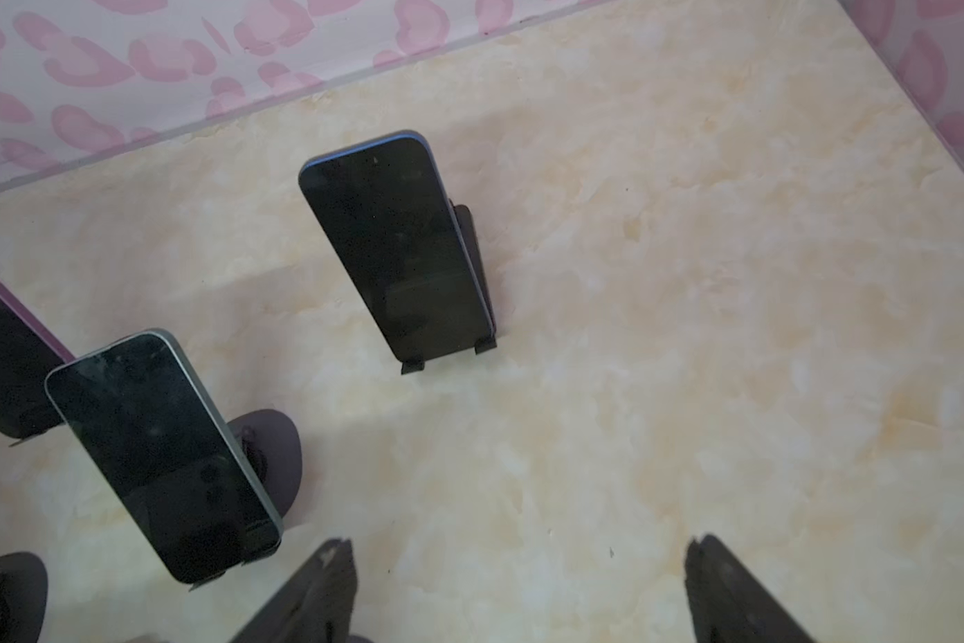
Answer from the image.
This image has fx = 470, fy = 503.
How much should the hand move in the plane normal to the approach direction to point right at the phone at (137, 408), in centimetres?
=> 21.4 cm left, 8.4 cm down
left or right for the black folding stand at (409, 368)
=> Left
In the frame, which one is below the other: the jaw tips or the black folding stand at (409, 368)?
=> The jaw tips
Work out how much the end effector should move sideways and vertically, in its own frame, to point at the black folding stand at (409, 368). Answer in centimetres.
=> 7.4 cm left, 10.1 cm down
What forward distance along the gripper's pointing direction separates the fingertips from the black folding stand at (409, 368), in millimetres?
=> Roughly 211 mm
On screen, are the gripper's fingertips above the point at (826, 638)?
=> Yes
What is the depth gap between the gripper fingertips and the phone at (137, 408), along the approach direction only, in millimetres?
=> Roughly 150 mm
